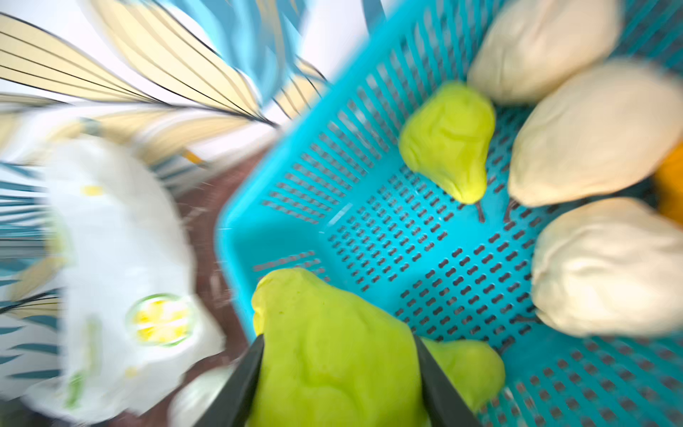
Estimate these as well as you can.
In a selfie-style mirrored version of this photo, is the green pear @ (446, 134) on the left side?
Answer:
yes
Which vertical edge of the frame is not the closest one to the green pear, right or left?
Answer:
left
